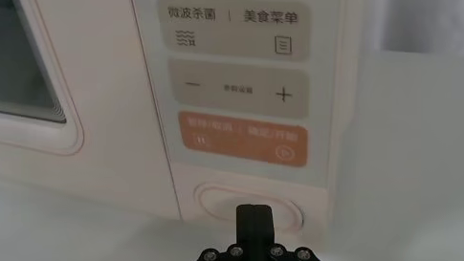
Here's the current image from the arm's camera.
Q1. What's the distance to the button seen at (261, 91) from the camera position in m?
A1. 0.149

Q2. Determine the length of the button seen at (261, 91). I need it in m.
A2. 0.057

